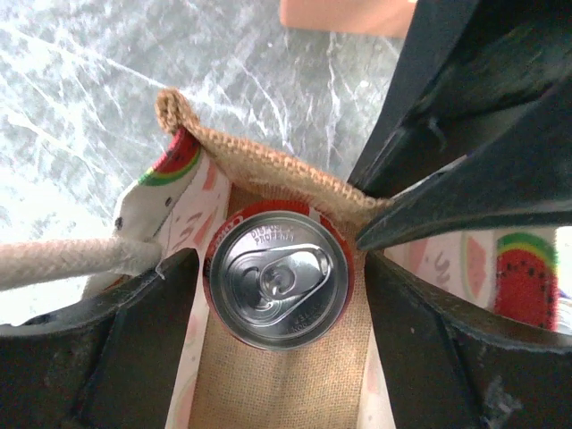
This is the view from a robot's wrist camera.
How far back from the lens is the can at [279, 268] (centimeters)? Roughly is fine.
About 13 cm.

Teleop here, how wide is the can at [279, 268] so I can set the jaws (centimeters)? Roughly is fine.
About 6 cm.

